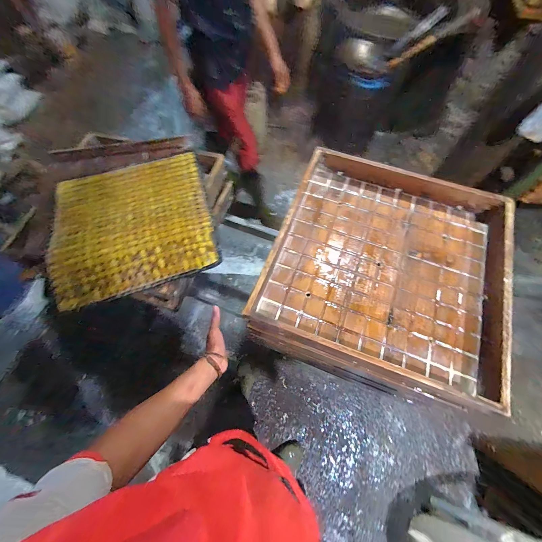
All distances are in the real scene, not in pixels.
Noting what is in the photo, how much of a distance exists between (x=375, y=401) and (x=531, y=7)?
263.6 centimetres

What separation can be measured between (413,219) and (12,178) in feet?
6.631

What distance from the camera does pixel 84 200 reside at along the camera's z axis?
2.792 ft

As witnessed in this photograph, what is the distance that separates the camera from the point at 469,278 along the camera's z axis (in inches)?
27.10

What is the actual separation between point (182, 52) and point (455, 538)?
2422 mm

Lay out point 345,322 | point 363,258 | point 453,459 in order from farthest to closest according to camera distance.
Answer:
point 453,459, point 363,258, point 345,322

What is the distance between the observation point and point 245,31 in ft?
3.675

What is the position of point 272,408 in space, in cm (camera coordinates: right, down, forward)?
(0.6, 70.0, 132.7)

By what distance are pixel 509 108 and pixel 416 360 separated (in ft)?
3.979

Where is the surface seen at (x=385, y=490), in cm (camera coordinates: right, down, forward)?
(53.4, 102.2, 121.2)

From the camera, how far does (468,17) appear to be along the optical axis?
62.71 inches

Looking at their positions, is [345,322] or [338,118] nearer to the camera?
[345,322]

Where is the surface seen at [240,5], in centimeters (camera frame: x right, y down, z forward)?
(-12.0, -105.5, 103.3)

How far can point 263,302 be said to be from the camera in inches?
26.03

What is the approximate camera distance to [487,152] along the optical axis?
1.246 metres

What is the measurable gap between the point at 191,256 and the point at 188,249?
0.075 feet

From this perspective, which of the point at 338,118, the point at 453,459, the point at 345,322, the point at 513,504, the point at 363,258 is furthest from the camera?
the point at 338,118

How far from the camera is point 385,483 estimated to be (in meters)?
1.223

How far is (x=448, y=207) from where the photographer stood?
0.784 m

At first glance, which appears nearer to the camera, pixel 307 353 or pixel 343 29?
pixel 307 353

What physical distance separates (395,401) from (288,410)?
1.819 feet

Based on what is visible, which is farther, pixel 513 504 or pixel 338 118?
pixel 338 118

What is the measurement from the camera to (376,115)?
2015mm
